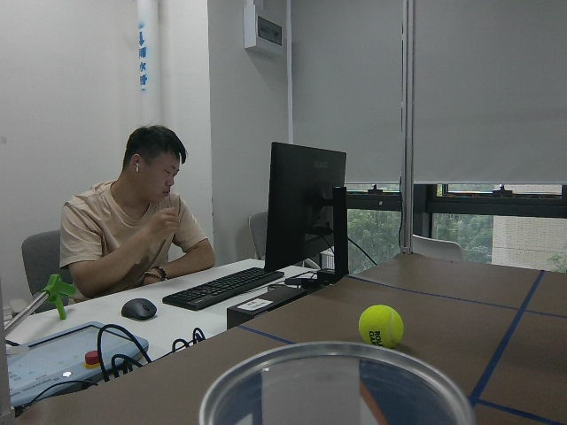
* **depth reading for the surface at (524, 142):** 2.1 metres
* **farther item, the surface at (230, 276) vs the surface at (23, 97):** the surface at (23, 97)
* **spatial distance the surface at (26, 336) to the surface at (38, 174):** 1.6 metres
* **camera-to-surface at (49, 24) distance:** 2.2 metres
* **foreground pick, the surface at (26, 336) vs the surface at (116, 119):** the surface at (26, 336)
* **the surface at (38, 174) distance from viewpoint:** 2.2 metres
